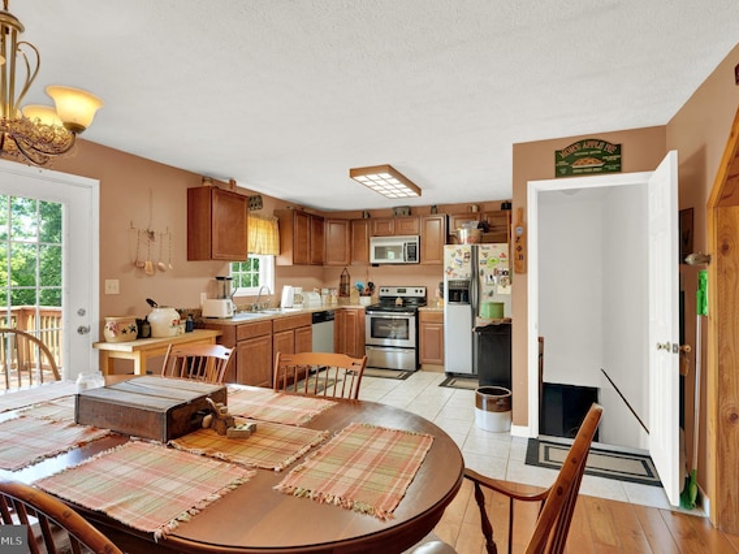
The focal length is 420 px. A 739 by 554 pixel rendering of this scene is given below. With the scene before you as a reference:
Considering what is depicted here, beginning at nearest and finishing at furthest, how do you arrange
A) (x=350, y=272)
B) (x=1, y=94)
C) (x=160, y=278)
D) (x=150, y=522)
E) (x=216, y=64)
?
(x=150, y=522) → (x=1, y=94) → (x=216, y=64) → (x=160, y=278) → (x=350, y=272)

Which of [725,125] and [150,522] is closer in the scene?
[150,522]

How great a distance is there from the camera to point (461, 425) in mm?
3676

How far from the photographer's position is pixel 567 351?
17.0ft

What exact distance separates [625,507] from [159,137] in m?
3.86

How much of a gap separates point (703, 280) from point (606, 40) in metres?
1.34

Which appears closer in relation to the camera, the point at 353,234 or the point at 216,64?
the point at 216,64

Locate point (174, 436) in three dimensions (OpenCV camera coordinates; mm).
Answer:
(-629, 514, 1331)

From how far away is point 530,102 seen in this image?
2.57 m

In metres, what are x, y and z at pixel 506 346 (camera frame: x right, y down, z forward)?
(1.32, 0.67, 4.12)

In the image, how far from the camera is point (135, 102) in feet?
8.09

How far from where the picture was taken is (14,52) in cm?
146

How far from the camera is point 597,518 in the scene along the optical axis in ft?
7.48

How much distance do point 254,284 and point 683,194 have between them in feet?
14.7

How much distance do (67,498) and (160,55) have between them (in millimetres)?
1877

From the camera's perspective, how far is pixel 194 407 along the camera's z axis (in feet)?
4.65

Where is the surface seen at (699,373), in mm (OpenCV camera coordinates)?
(1810, 533, 2380)

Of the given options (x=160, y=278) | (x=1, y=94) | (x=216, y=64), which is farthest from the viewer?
(x=160, y=278)

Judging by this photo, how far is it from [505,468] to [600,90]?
2.41 metres

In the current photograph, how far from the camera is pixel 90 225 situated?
3.19 meters

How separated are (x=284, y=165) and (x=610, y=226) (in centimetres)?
348

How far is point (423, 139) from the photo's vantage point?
3248 millimetres

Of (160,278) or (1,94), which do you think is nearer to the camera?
(1,94)
